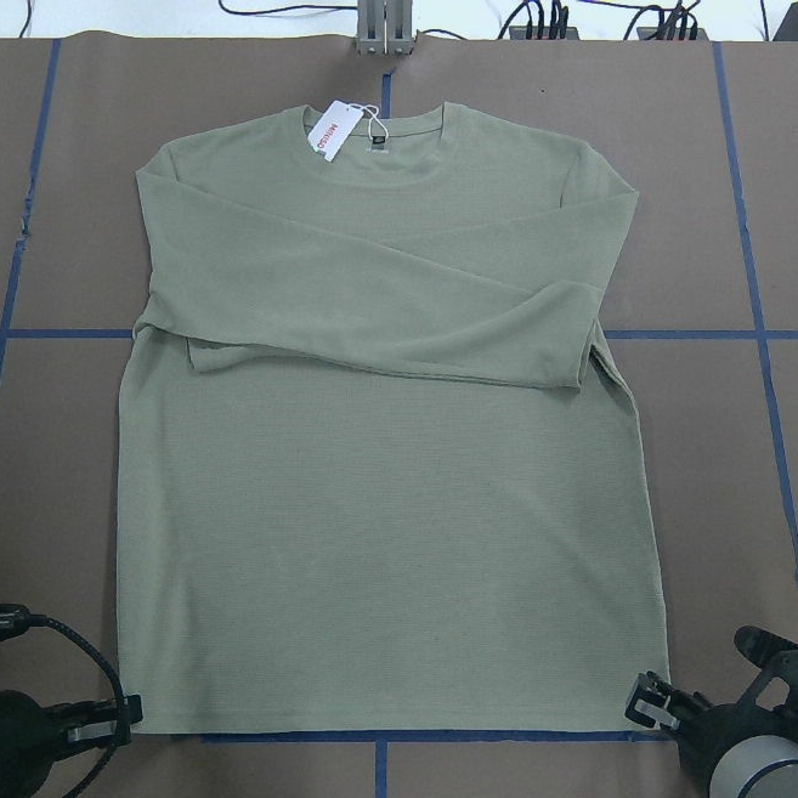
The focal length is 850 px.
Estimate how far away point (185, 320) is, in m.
0.88
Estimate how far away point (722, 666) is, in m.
0.79
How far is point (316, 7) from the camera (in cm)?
120.0
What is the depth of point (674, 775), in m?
0.75
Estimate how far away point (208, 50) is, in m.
1.03
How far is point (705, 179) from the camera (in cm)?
97.8
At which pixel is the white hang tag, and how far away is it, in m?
(333, 129), 0.982 m
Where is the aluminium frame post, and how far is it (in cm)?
(381, 26), 98.7 cm
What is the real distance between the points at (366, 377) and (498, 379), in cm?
13.7
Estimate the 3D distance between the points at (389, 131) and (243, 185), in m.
0.18
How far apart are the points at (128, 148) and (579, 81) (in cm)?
54.1
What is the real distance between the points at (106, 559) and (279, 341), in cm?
27.3
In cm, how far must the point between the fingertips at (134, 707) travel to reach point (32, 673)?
13.9
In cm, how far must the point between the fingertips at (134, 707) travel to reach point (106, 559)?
16.5
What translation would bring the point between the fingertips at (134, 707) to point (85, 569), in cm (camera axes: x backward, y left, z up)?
-11.0, 8.1, 9.6
